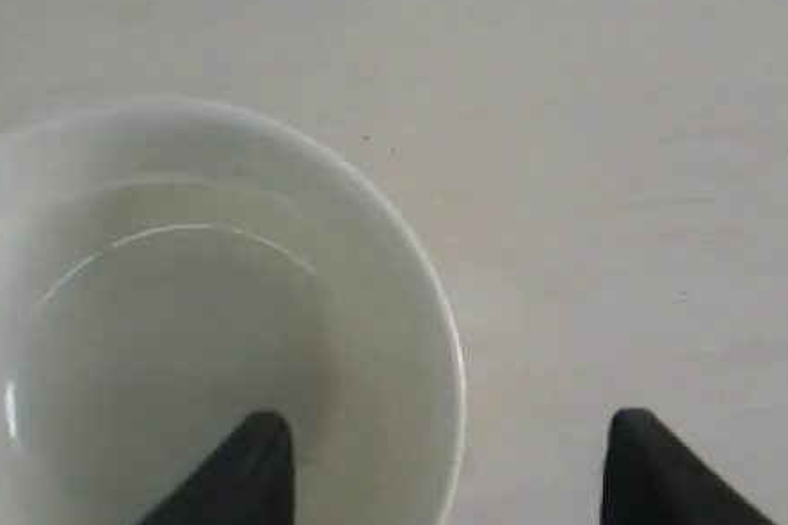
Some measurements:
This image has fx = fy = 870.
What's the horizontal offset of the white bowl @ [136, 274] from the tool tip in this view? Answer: Something like 8.0 cm left.
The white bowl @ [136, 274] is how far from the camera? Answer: About 22.3 cm from the camera.
